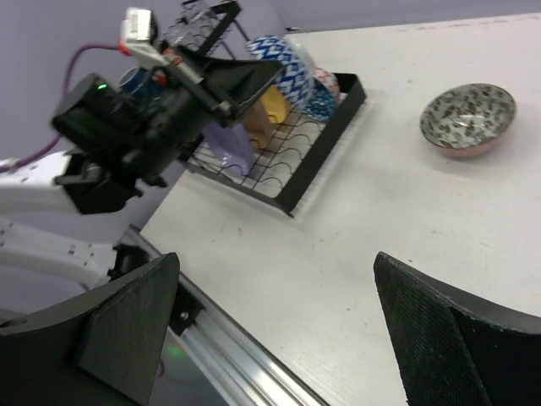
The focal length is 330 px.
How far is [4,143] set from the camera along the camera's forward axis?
646 mm

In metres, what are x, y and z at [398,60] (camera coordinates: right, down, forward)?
(0.244, -0.297, 0.664)

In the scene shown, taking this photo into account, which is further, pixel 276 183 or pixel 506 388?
pixel 276 183

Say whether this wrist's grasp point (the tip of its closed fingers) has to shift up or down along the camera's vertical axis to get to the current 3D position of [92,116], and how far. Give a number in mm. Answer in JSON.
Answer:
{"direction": "up", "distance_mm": 109}

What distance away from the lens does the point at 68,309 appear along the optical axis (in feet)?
0.277

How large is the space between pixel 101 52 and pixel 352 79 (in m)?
0.536

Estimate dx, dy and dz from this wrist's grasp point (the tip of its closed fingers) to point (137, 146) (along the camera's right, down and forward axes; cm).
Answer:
(-15.1, -8.5, 21.1)

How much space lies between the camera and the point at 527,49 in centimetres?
52.2

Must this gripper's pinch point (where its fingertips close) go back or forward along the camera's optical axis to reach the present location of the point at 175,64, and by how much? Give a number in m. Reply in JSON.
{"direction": "forward", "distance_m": 0.203}

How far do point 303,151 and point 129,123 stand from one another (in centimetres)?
38.6

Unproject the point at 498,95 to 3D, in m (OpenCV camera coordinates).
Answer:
(0.305, -0.156, 0.453)

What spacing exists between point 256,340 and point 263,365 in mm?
41

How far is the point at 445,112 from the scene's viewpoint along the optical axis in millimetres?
505

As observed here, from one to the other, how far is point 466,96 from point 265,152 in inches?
15.36

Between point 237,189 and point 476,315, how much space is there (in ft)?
2.074

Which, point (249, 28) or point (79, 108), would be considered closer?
point (79, 108)

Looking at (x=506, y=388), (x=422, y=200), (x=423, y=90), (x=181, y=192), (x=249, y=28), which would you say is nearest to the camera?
(x=506, y=388)

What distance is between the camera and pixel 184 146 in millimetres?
381

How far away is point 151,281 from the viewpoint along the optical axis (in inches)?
4.66

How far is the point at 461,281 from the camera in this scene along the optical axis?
0.409m

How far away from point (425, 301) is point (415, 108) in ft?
1.847

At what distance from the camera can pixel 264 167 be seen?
709mm

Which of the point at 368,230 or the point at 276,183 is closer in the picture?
the point at 368,230

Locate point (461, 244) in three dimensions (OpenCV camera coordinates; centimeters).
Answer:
(24.1, 4.7, 43.1)

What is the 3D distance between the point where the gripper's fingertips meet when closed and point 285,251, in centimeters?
43.1

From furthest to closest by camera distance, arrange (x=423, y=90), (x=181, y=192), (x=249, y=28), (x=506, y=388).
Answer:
(x=249, y=28) > (x=181, y=192) > (x=423, y=90) > (x=506, y=388)

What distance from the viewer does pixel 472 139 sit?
484mm
